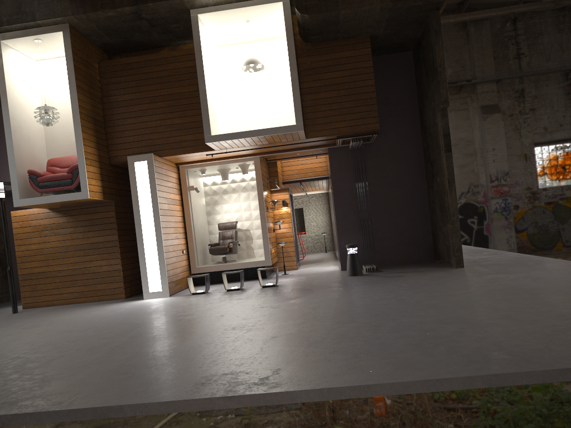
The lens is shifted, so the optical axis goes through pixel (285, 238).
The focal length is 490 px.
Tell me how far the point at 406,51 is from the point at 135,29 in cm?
623

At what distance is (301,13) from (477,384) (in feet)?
25.8

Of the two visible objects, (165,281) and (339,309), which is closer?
(339,309)

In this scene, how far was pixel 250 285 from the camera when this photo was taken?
11172 mm

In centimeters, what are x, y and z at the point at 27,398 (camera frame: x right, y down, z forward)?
(-215, 133, 412)

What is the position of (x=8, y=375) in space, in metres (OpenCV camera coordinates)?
(-2.82, 1.39, 5.01)

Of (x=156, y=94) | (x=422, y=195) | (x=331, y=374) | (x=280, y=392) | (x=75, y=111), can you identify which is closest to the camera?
(x=280, y=392)

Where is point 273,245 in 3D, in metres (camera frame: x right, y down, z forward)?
(-0.32, 0.18, 13.06)

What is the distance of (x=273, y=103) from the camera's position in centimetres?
1152

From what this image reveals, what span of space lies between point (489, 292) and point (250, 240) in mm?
8066

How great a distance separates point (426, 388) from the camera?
348 centimetres

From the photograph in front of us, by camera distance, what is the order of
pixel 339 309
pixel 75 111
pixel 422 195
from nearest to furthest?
pixel 339 309
pixel 75 111
pixel 422 195

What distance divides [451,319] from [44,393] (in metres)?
4.03

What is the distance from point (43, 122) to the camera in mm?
10183

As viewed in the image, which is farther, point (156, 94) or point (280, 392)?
point (156, 94)

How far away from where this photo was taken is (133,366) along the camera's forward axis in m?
4.80

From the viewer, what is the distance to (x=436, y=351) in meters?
4.14

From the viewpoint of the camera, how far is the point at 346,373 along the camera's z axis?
3833mm

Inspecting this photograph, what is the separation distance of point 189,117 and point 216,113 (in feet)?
2.14

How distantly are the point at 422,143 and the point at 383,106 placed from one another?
1293 millimetres

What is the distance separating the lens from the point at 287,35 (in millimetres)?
9749

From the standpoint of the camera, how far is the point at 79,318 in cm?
872

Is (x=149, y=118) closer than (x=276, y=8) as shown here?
No
